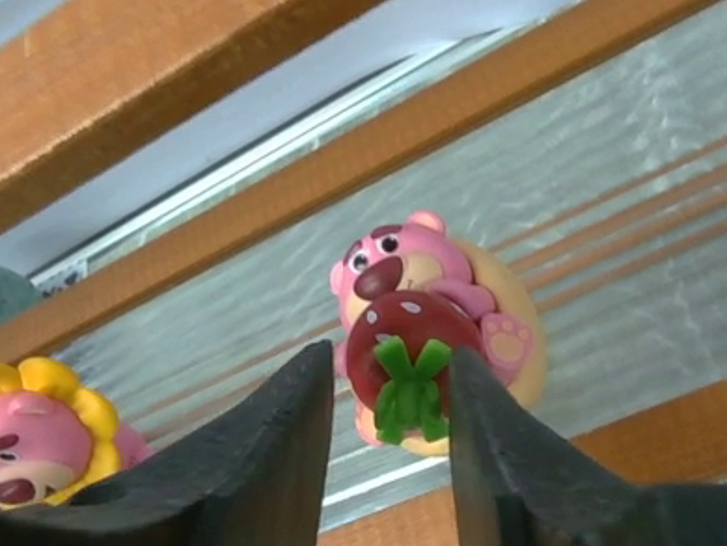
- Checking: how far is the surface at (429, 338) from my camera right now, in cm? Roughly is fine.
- In this image, the depth of the surface at (429, 338) is roughly 16 centimeters.
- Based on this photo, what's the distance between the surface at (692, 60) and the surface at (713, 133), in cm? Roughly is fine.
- As the crow flies, the surface at (692, 60) to the surface at (713, 133) is 5 centimeters.
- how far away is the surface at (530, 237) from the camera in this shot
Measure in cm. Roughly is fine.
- The camera is separated from the surface at (530, 237) by 38 centimeters.
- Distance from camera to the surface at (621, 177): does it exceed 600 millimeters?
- nope
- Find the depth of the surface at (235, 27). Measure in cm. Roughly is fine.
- Seen from the camera, the surface at (235, 27) lies at a depth of 8 centimeters.
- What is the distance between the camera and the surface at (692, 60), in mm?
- Looking through the camera, the surface at (692, 60) is about 370 millimeters away.
